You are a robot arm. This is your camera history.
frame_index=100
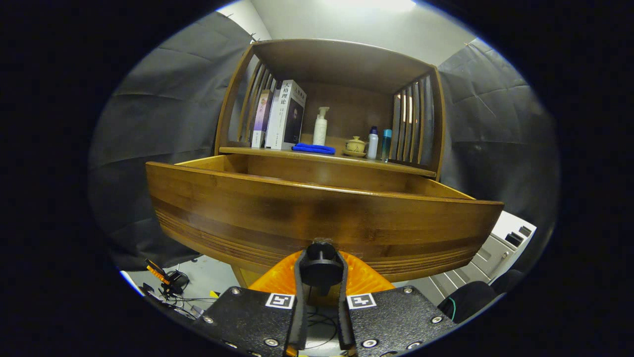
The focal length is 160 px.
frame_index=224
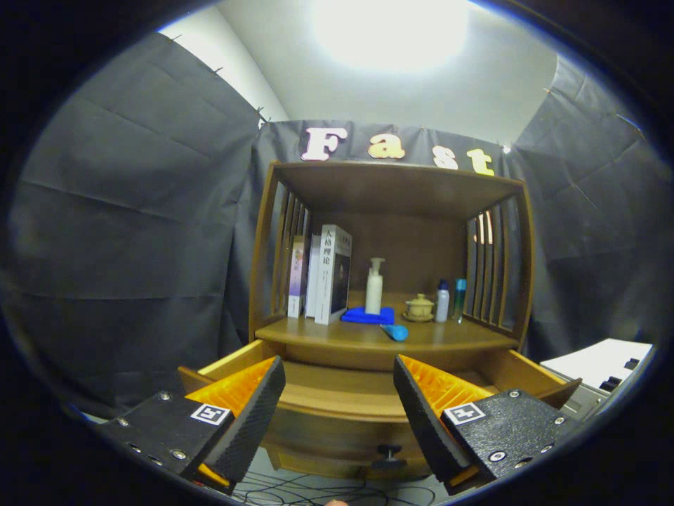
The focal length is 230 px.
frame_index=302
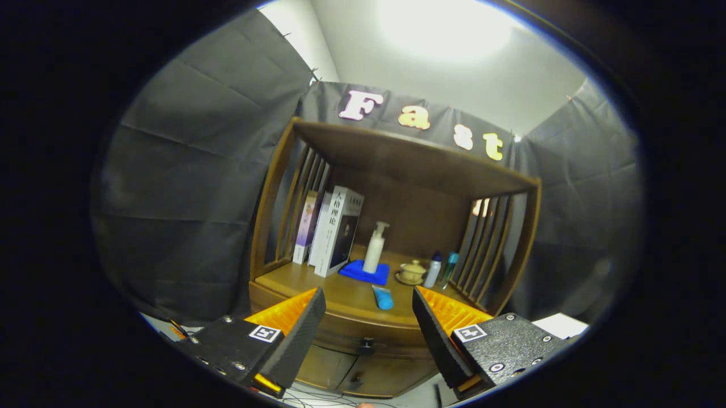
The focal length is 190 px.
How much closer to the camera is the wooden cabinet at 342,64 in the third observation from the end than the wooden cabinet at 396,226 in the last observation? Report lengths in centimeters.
25 centimetres
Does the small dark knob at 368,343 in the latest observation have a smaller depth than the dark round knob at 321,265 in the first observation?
no
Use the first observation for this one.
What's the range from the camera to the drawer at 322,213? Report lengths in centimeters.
approx. 14 centimetres
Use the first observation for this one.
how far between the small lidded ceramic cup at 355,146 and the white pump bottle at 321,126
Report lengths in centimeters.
approx. 14 centimetres
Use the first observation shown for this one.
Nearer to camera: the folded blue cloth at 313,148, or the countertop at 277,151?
the countertop
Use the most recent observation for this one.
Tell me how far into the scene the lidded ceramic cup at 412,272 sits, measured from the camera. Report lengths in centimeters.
approx. 50 centimetres
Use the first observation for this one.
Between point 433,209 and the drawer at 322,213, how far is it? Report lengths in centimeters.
approx. 11 centimetres
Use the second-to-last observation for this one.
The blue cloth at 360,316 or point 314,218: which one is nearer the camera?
the blue cloth at 360,316
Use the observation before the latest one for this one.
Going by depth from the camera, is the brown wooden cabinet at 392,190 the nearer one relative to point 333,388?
no
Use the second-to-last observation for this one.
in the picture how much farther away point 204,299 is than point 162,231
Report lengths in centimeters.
approx. 15 centimetres
